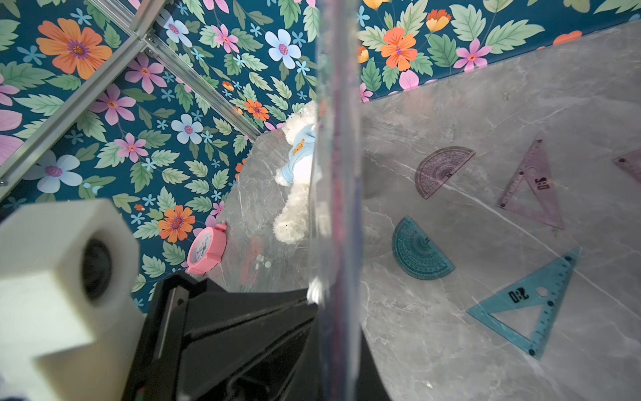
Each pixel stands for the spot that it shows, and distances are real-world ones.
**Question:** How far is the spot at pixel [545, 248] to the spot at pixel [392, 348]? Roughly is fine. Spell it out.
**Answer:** Twenty-one centimetres

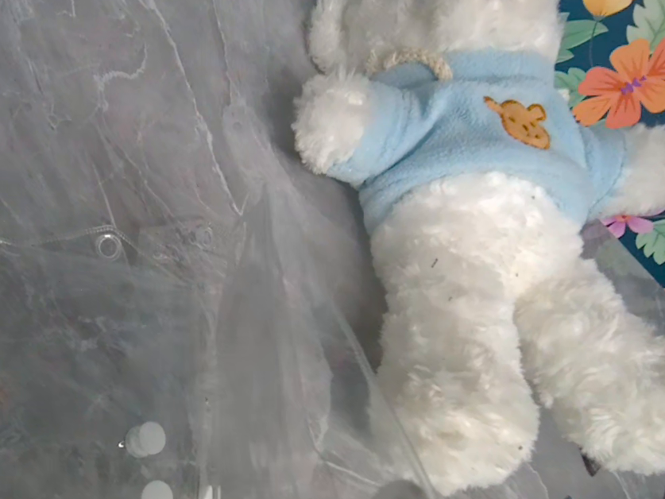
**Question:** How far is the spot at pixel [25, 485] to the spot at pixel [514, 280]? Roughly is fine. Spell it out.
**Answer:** Twenty-five centimetres

